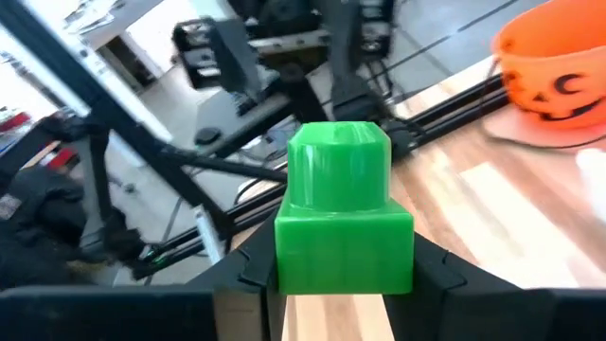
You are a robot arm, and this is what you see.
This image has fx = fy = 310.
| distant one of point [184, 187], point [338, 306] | Point [184, 187]. |
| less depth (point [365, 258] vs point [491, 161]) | Point [365, 258]. |
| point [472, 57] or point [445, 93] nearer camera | Point [445, 93]. |
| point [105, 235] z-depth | 65.8 centimeters. |
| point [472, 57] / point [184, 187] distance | 248.3 centimeters. |
